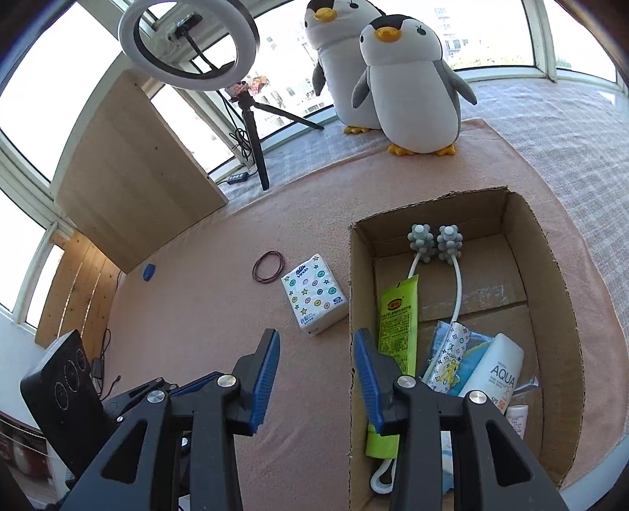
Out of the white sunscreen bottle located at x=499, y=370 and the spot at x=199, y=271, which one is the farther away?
The spot at x=199, y=271.

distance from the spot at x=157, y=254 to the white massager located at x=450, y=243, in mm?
About 703 millimeters.

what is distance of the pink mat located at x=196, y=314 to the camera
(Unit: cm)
About 37.5 centimeters.

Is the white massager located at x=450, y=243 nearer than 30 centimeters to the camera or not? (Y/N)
Y.

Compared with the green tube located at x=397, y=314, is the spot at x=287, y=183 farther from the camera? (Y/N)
Y.

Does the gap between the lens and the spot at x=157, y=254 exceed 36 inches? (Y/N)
N.

